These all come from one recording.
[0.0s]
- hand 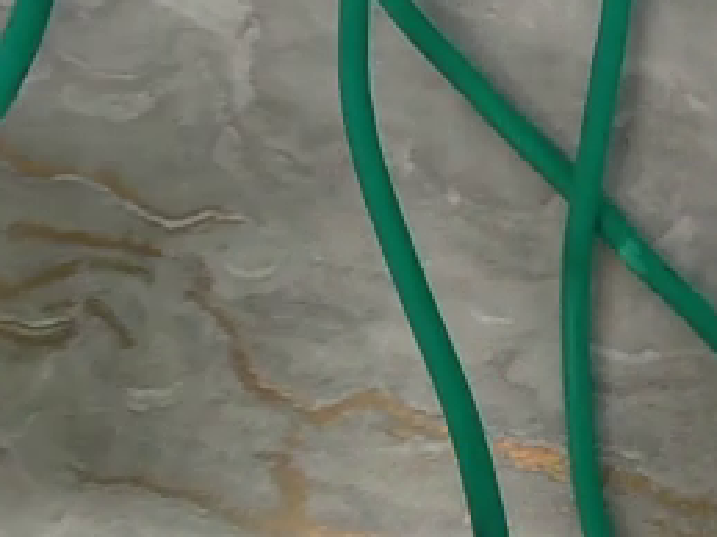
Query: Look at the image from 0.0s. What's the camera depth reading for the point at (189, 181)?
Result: Around 133 millimetres.
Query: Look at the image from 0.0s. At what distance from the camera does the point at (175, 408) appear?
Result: Around 137 millimetres.
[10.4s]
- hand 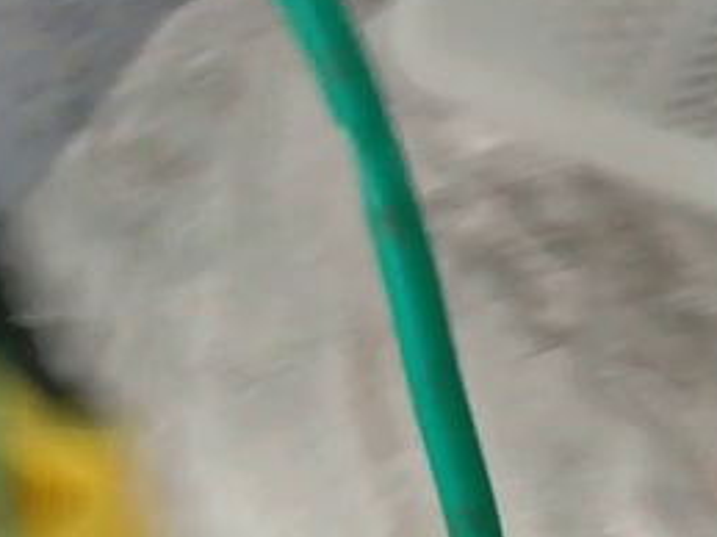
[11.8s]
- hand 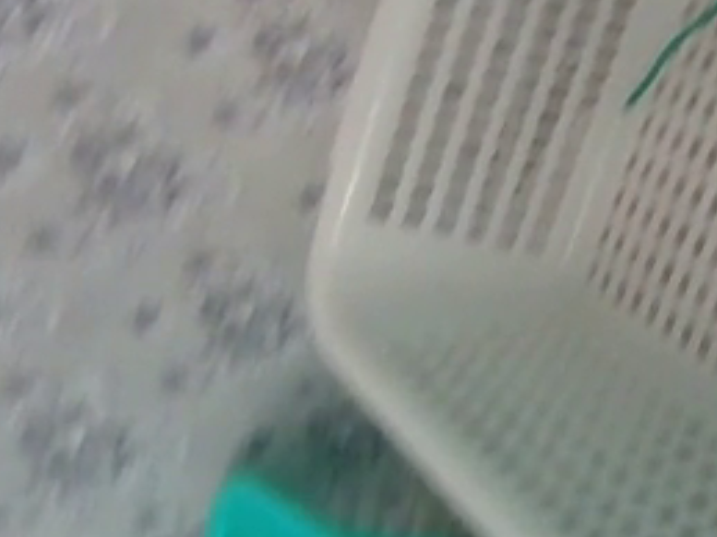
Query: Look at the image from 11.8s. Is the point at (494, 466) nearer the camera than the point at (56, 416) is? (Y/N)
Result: Y.
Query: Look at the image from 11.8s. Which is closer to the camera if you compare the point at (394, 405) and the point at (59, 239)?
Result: The point at (394, 405).
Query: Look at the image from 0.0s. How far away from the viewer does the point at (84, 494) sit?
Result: Around 144 millimetres.
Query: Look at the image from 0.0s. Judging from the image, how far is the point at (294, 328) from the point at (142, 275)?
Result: Around 21 millimetres.
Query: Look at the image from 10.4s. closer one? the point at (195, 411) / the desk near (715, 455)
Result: The desk near (715, 455).
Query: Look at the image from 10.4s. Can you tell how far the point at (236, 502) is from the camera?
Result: Around 460 millimetres.
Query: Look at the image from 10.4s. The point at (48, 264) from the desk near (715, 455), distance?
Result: Around 434 millimetres.
